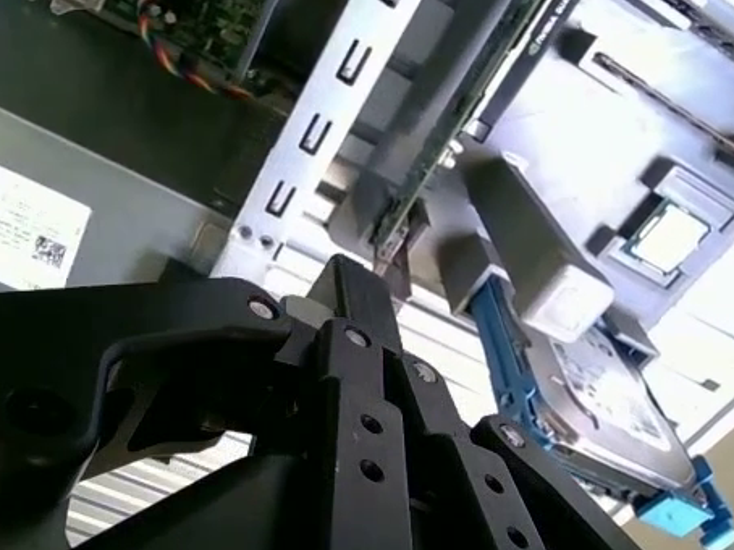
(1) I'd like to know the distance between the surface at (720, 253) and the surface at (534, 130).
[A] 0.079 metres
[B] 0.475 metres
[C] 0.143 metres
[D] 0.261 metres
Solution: C
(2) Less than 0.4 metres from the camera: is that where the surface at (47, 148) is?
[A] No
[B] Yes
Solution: B
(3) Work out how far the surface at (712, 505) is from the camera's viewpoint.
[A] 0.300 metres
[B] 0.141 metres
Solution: A
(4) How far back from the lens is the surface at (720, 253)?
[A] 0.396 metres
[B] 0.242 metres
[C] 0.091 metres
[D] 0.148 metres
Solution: A
